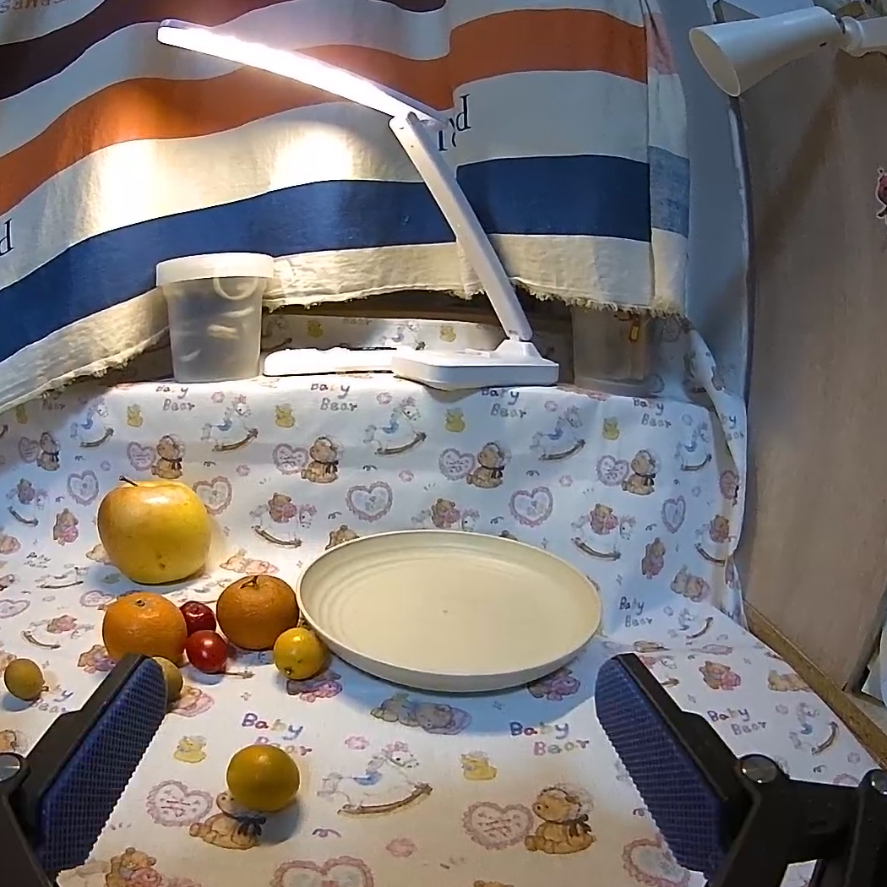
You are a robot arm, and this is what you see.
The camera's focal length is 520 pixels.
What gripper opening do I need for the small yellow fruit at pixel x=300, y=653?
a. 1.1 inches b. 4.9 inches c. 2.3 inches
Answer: a.
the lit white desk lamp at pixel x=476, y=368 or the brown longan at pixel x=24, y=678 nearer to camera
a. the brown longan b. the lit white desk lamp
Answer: a.
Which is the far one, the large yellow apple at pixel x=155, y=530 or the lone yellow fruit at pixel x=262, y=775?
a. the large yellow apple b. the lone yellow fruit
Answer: a.
